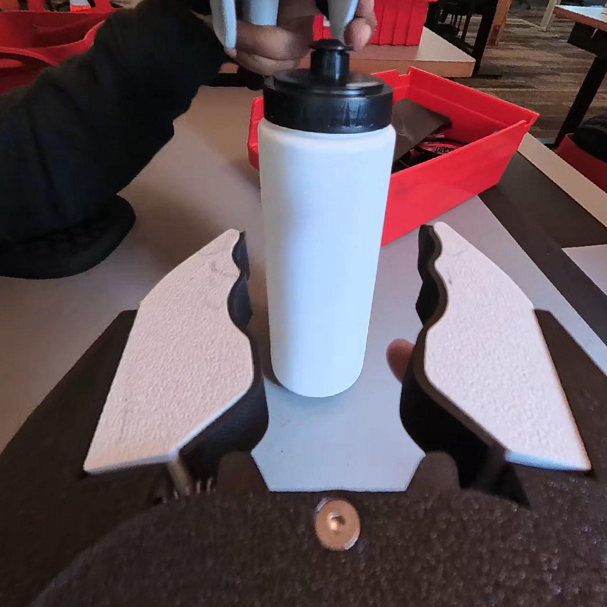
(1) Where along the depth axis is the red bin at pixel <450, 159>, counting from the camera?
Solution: Roughly 14.0 inches
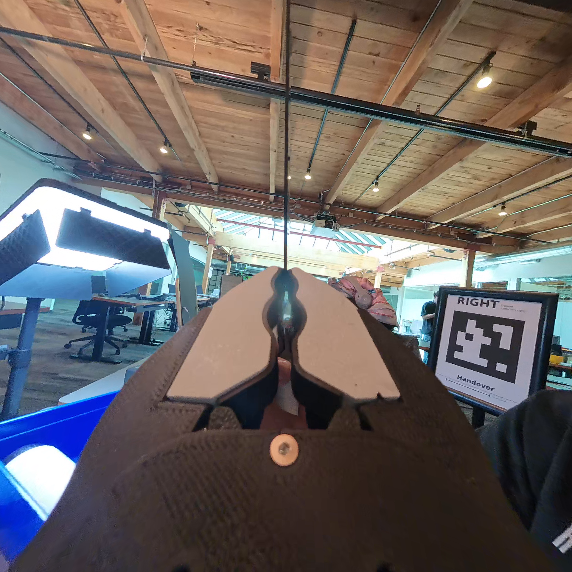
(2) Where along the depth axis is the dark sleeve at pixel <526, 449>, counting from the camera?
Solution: Roughly 11.9 inches
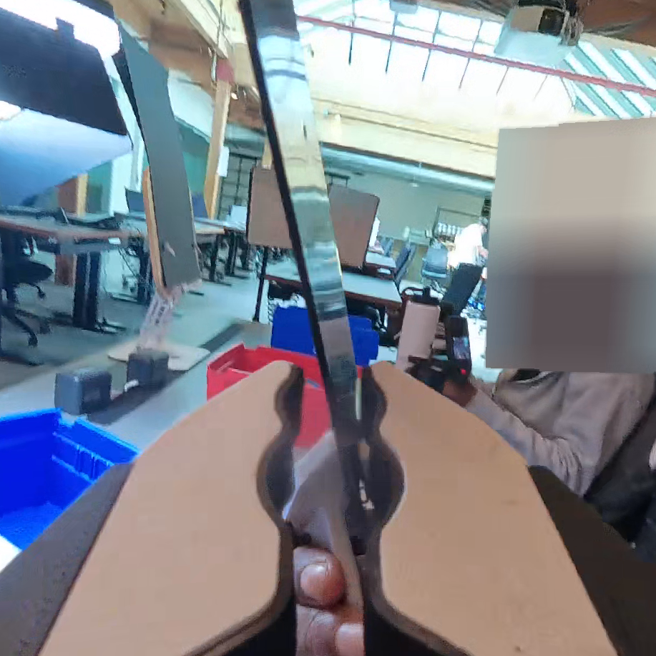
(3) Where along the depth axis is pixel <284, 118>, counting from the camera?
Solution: Roughly 4.1 inches
